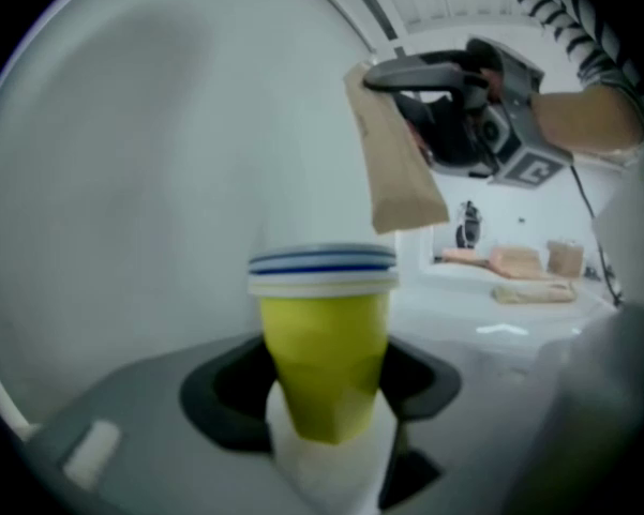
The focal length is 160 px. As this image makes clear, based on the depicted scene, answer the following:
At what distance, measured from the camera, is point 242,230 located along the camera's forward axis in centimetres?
24.3

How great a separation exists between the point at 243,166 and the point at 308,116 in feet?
0.83

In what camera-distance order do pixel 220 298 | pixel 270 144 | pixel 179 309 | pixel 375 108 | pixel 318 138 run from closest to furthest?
pixel 375 108
pixel 179 309
pixel 220 298
pixel 270 144
pixel 318 138

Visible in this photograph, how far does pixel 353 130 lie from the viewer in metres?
0.52

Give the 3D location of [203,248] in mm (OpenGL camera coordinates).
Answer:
(-166, 11, -196)

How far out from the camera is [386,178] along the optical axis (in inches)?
3.82

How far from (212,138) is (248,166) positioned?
0.238 ft

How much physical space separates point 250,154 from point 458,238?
3.36 metres

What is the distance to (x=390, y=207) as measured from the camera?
0.10 m

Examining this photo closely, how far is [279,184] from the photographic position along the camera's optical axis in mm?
291

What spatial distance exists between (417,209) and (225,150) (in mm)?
274

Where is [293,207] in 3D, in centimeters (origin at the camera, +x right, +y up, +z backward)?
(-6.1, 10.5, -32.5)

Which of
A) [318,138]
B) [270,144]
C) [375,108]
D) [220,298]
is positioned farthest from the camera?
[318,138]

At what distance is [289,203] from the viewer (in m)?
0.32

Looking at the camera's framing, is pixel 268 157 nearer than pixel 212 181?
No

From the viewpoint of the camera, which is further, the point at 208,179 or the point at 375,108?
the point at 208,179

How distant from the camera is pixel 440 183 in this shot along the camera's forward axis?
3.13 m

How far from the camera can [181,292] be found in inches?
6.86

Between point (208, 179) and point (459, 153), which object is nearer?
point (459, 153)

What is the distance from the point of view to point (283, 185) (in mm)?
300

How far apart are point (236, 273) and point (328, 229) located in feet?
0.86

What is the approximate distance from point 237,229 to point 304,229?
0.511ft

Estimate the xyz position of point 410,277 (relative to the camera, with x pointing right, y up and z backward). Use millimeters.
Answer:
(648, -153, -1089)
